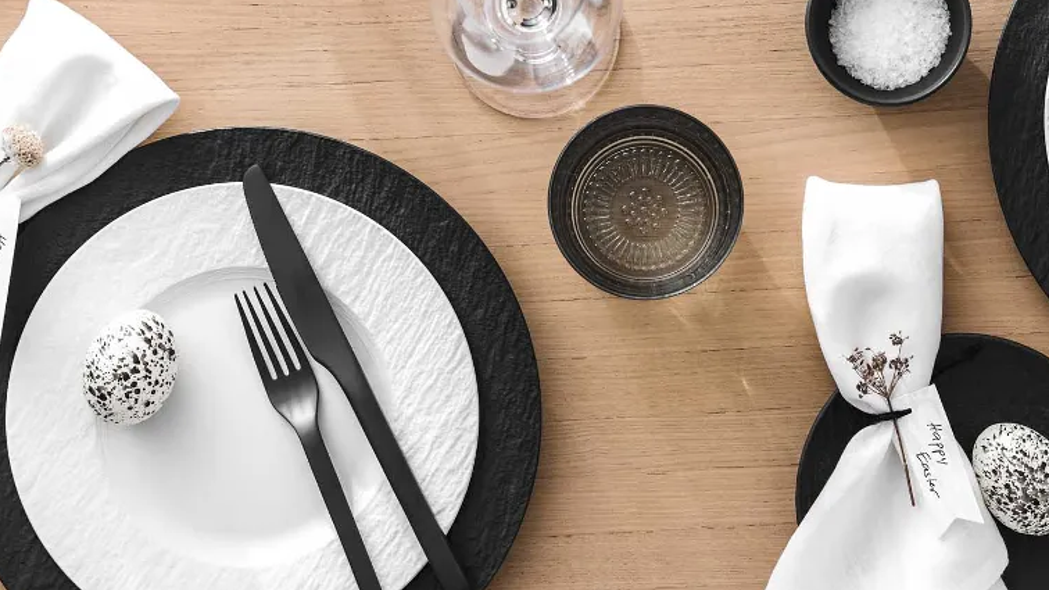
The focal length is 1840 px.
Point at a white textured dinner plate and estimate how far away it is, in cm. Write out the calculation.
Position in the image: (217, 439)
Edges: (53, 554), (435, 283)
Size in pixels = √((435 − 53)² + (554 − 283)²) = 468 px
Real size ≈ 25.5 cm
Distance = focal length × real size / size in pixels = 1840 × 25.5 / 468 = 100.3 cm
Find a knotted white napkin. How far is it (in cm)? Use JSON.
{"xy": [887, 532], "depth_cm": 100.6}
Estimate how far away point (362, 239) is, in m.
1.003
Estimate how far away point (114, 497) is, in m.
1.000
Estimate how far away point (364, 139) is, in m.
1.026
